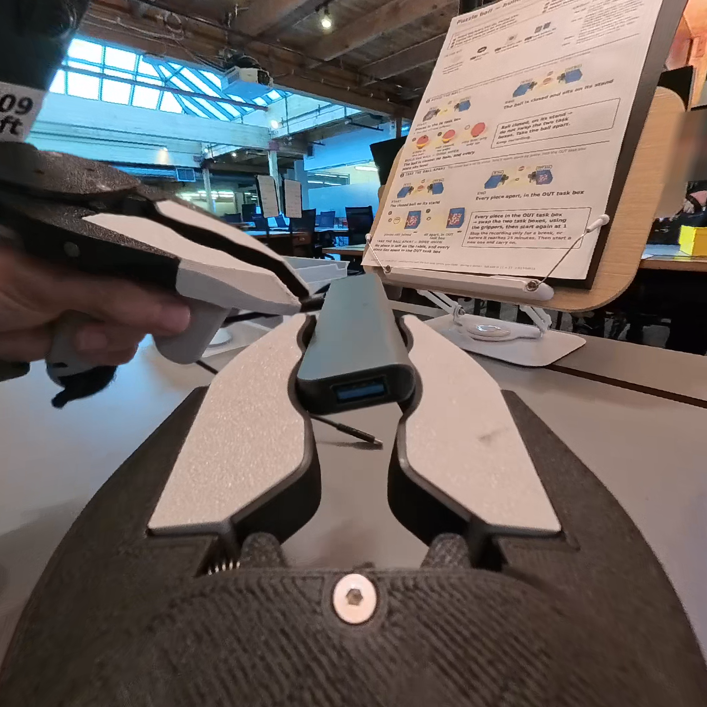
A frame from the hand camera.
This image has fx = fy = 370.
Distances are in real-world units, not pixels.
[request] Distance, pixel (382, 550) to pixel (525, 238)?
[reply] About 349 mm
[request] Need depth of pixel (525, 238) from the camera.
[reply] About 396 mm
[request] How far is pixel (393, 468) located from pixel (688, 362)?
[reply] About 534 mm
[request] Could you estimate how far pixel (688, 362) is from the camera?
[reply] About 440 mm
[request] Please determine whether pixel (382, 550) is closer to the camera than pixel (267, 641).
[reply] Nope
